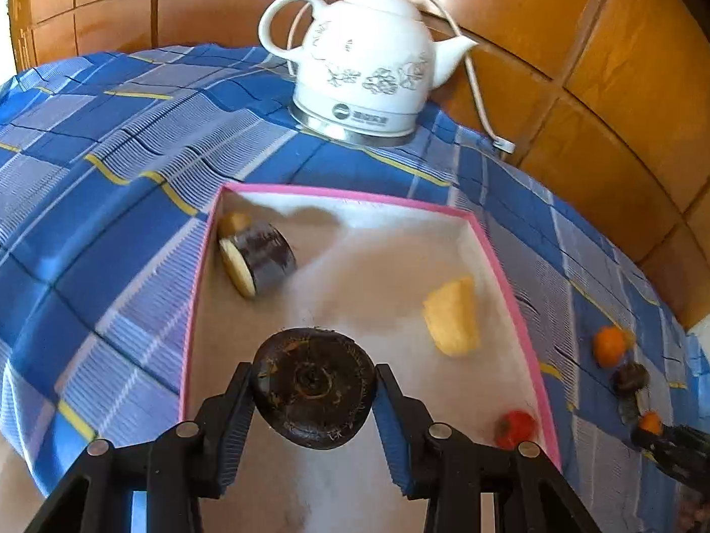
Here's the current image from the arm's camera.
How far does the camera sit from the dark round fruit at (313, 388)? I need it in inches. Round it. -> about 4 inches
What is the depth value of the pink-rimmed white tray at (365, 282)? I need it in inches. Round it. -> about 8 inches
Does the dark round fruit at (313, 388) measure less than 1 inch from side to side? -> no
